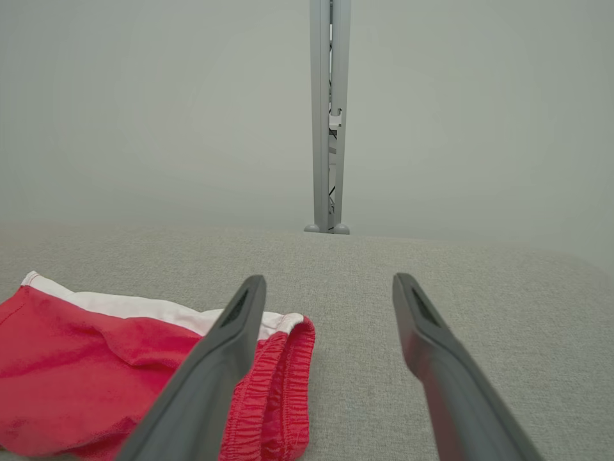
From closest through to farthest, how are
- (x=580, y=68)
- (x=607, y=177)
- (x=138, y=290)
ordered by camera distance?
(x=138, y=290) < (x=580, y=68) < (x=607, y=177)

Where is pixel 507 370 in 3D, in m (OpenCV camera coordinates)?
(0.167, 0.116, 0.242)

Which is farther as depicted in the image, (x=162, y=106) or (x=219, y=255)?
(x=162, y=106)

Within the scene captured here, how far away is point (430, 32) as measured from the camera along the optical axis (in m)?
0.575

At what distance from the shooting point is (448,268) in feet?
1.250

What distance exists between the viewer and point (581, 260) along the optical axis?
1.364 feet

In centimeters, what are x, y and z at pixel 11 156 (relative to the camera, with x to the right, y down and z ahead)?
(-72.8, -18.1, 80.4)

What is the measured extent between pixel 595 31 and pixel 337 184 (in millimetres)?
538

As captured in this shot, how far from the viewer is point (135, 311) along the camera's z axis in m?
0.275

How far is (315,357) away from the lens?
25.6 cm

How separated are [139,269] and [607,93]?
83.5cm

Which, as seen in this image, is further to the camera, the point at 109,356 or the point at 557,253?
the point at 557,253

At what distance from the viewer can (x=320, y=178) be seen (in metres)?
0.731

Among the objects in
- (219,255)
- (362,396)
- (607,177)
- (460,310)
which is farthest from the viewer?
(607,177)

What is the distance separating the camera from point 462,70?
59.1 cm

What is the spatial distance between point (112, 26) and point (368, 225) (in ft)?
2.171

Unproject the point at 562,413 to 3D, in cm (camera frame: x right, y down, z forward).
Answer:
(19.0, 13.5, 20.8)

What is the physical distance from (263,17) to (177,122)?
275 millimetres

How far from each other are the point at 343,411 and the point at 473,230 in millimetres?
644

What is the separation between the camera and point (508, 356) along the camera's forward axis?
10.01 inches

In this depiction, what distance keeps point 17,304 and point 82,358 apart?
0.402ft

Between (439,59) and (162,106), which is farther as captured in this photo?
(162,106)

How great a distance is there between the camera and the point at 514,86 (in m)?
0.585
